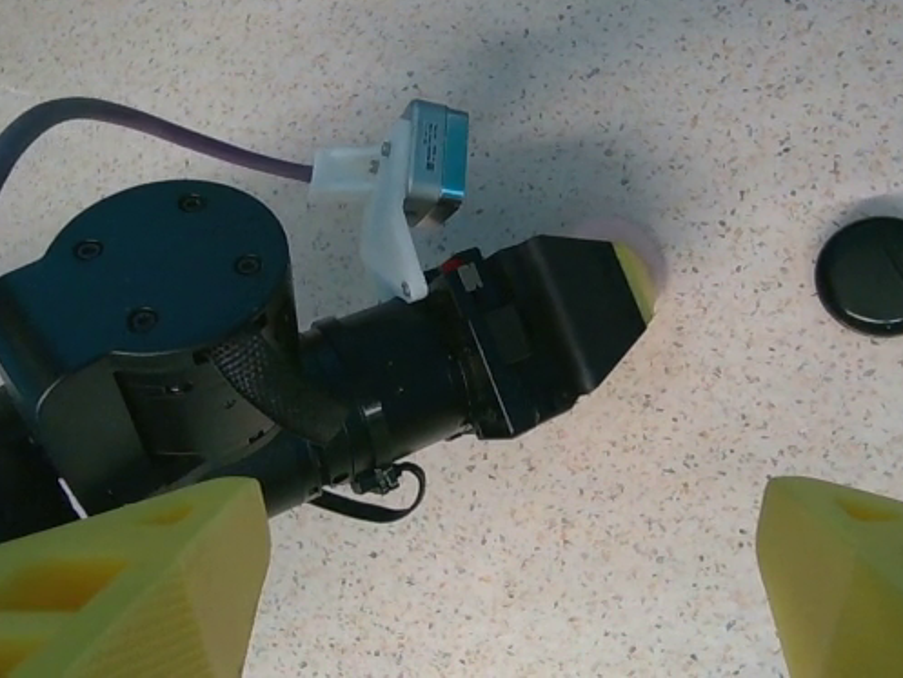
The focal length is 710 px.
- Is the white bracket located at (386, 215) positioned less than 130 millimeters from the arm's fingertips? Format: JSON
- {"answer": false}
